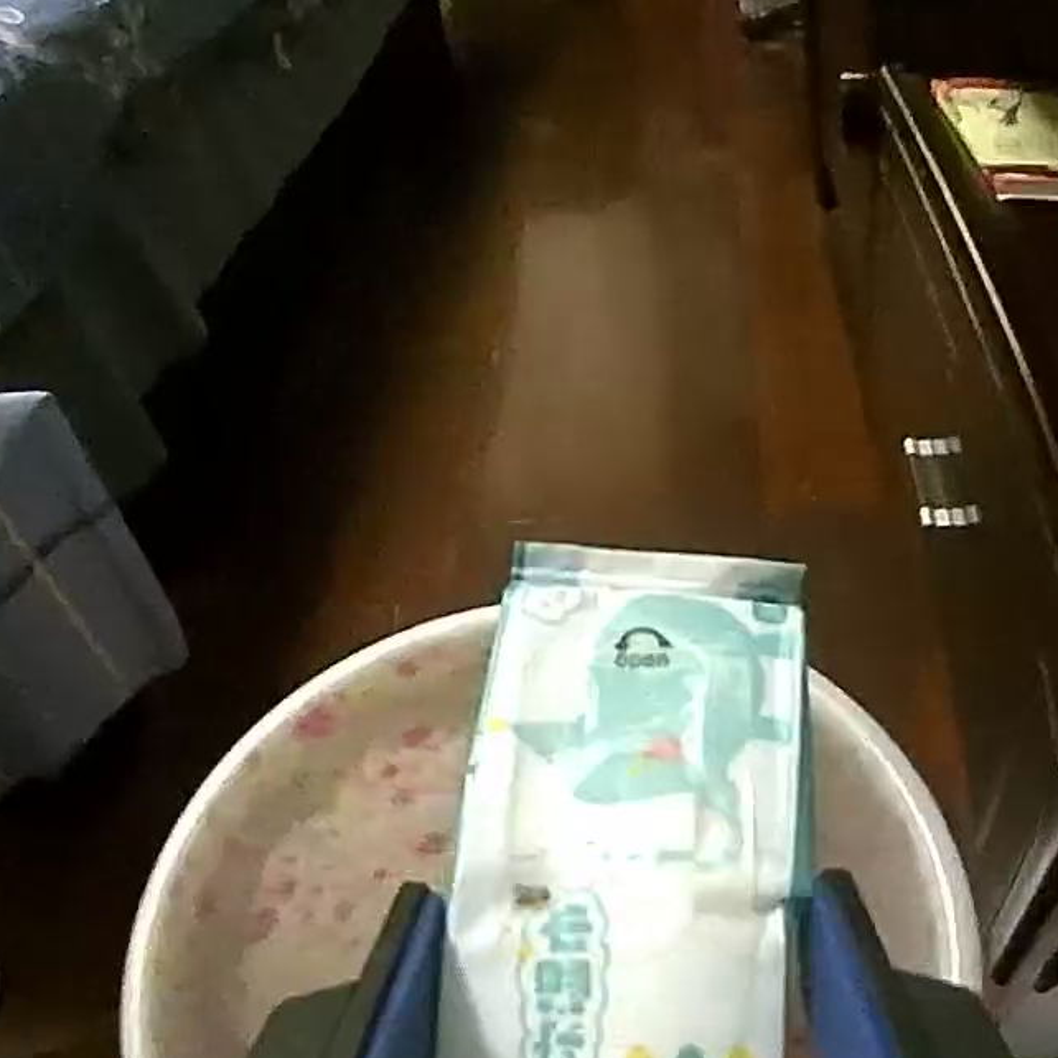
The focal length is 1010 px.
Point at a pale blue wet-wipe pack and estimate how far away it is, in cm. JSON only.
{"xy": [630, 864], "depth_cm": 11.6}
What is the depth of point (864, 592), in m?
0.830
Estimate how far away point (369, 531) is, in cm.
95.4
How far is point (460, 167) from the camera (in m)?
1.455
